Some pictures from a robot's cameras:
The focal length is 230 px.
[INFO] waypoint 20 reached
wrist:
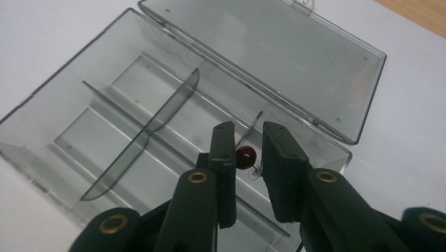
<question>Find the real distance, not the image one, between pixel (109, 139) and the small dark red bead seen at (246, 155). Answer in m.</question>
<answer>approximately 0.134 m</answer>
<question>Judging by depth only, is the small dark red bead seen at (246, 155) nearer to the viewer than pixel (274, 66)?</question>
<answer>yes</answer>
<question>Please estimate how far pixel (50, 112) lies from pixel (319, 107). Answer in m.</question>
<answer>approximately 0.205 m</answer>
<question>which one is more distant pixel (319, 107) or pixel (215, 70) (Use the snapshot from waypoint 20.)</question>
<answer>pixel (319, 107)</answer>
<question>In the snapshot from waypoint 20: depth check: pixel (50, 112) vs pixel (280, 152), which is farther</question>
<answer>pixel (50, 112)</answer>
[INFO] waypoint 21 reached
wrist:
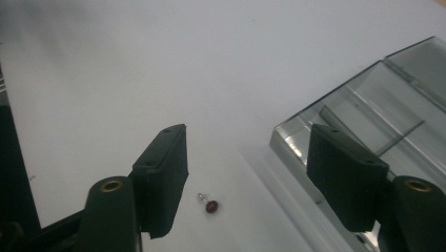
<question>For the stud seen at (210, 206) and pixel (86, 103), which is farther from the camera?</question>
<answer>pixel (86, 103)</answer>
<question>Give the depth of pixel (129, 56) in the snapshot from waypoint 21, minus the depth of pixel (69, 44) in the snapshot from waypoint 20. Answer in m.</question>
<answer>0.064 m</answer>
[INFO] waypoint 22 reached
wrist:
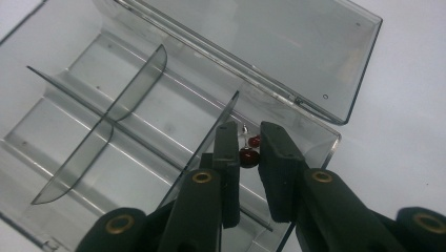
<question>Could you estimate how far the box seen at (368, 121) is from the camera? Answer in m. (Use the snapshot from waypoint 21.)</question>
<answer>approximately 0.221 m</answer>
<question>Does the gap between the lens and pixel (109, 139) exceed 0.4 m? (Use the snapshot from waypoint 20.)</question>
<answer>no</answer>
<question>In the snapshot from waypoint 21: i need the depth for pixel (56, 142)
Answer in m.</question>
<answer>approximately 0.221 m</answer>
